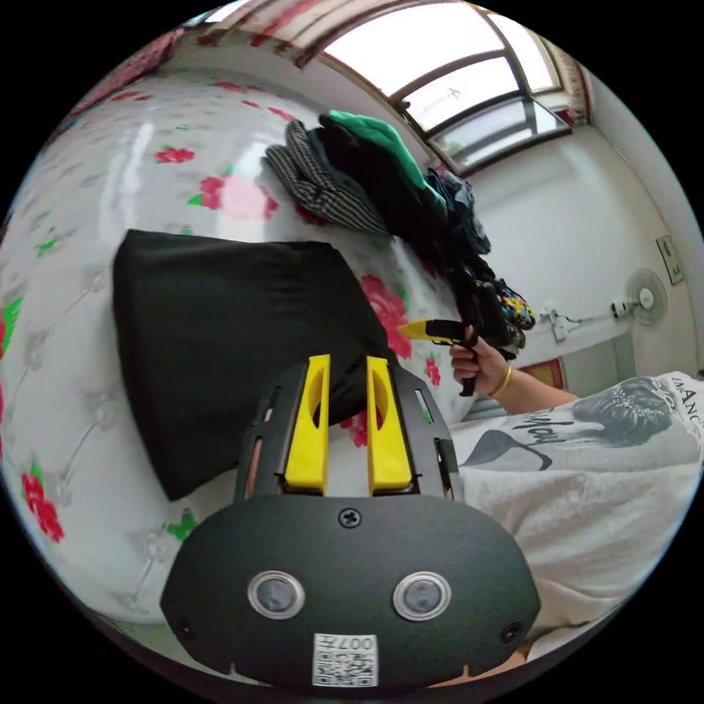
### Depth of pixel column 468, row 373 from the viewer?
0.291 m

